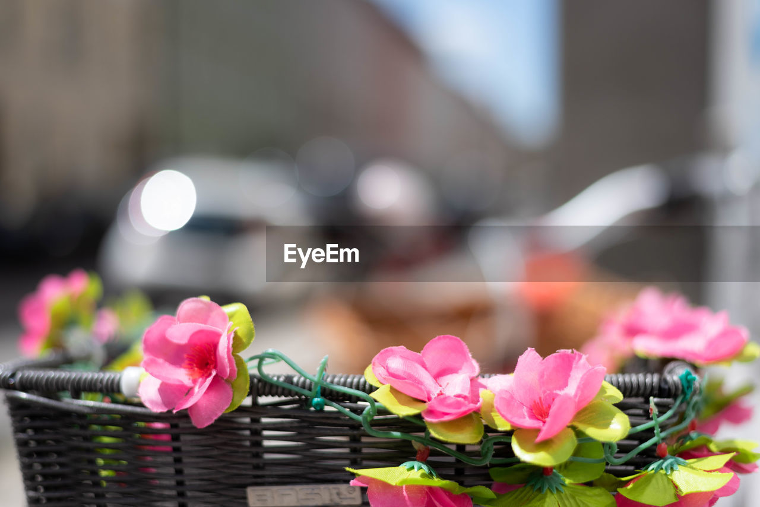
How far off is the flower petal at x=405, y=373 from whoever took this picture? Looks like 39 cm.
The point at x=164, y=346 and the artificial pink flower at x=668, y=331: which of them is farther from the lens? That's the artificial pink flower at x=668, y=331.
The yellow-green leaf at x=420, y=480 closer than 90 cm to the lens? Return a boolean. true
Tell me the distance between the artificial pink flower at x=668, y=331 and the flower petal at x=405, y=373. ~19 cm
